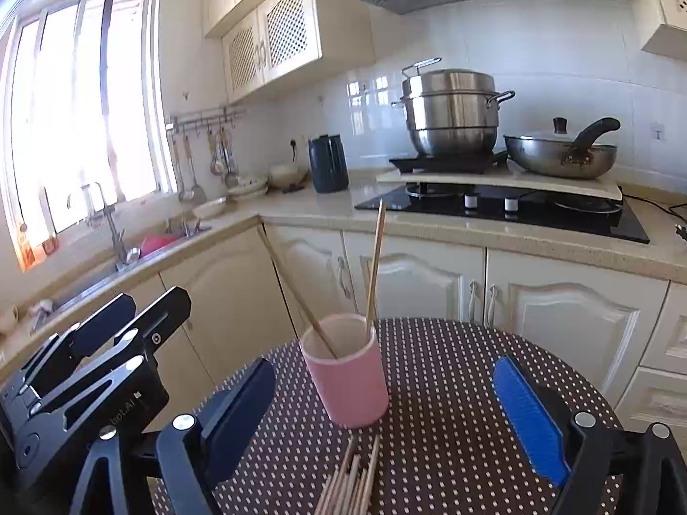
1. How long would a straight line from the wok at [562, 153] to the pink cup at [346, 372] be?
62 centimetres.
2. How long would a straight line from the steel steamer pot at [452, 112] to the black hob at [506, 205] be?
29 centimetres.
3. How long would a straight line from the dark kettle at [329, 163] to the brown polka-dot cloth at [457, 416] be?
103 centimetres.
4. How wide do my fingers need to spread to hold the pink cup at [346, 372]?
8 centimetres.
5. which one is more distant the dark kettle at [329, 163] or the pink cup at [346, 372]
The dark kettle.
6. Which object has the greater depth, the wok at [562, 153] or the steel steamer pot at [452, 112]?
The steel steamer pot.
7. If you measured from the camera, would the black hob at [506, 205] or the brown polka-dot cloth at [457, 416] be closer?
The brown polka-dot cloth.
